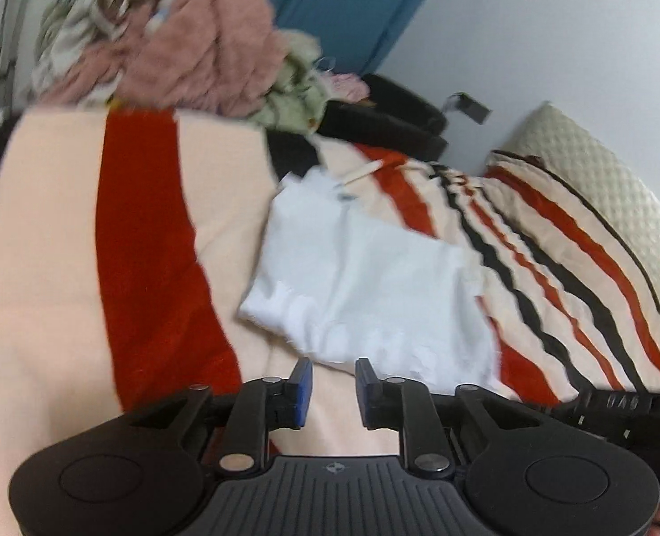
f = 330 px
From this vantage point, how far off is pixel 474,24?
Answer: 117.6 centimetres
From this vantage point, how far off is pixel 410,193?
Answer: 49.1 centimetres
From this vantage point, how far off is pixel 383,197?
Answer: 44.9 centimetres
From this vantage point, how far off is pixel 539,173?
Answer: 93.6 centimetres
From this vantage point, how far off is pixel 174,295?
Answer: 19.8 centimetres
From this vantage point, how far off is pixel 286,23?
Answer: 120.5 centimetres
